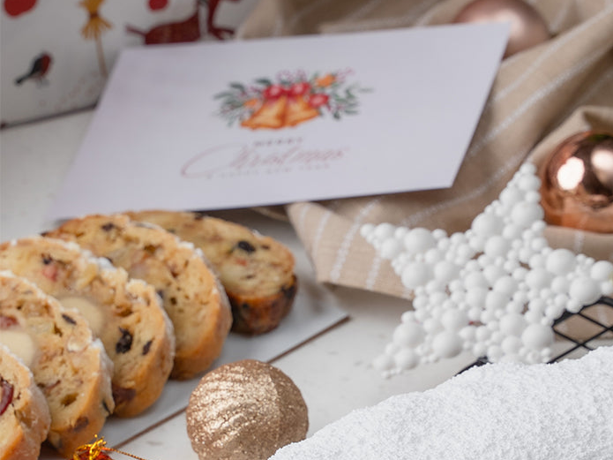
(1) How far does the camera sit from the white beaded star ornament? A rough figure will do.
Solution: ~68 cm.
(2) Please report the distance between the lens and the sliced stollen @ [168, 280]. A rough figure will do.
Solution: ~68 cm.
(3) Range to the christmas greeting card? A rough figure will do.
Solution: ~78 cm.
